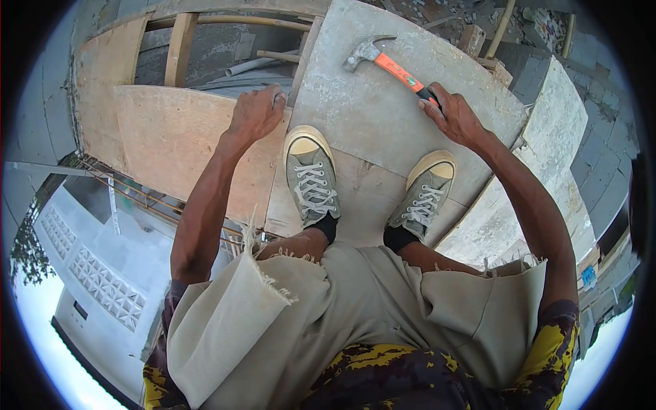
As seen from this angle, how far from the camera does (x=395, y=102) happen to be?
1.098 ft

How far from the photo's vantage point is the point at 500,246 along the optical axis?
20.03 inches

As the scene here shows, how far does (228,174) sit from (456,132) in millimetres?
364

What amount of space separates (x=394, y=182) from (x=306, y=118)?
235 millimetres

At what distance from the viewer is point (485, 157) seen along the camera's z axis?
0.822 ft

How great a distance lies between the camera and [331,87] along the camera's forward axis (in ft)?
1.10

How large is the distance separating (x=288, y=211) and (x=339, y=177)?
0.17m

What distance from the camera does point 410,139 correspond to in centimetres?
37.9

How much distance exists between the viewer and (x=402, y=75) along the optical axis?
27.7 centimetres

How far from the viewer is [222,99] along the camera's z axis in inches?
13.17

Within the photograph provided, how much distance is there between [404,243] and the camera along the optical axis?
0.41 meters

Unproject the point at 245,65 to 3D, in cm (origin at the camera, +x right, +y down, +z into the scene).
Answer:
(-77.5, -137.7, 158.7)

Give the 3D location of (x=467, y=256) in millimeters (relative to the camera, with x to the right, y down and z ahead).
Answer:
(454, 158, 547)

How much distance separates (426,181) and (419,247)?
13.2cm

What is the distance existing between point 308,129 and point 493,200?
480 millimetres

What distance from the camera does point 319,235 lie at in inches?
15.05

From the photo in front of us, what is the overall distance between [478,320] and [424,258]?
6.86 inches

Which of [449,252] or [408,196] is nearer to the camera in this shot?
[408,196]

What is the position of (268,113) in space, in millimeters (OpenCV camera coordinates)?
(-90, -149, 301)
